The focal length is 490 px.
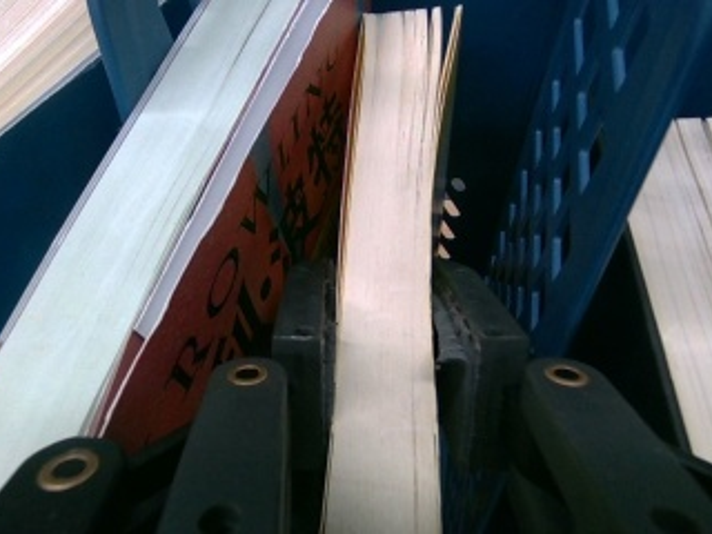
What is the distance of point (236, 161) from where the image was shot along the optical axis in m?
0.08

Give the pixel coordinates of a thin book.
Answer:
(388, 167)

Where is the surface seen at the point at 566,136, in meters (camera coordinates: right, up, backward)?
(0.049, 0.030, -0.114)

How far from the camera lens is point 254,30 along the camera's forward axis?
0.310ft

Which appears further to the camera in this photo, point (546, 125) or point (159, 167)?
point (546, 125)

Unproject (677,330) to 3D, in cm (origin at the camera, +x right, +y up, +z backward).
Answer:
(6.1, -1.2, -9.3)

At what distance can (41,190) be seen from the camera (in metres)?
0.10

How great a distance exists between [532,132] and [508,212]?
0.04 meters

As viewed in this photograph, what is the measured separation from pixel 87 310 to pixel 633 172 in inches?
3.11

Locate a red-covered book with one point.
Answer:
[254,248]

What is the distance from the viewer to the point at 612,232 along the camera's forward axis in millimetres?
77

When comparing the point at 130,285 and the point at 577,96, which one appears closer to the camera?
the point at 130,285

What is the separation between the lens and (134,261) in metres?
0.07

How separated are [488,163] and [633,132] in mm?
125

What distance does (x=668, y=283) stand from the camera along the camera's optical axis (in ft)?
0.32

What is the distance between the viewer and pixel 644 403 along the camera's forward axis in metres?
0.09

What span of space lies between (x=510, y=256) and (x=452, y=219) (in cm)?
7.0

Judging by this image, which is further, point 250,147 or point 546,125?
point 546,125

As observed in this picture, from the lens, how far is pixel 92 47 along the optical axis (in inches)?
3.69
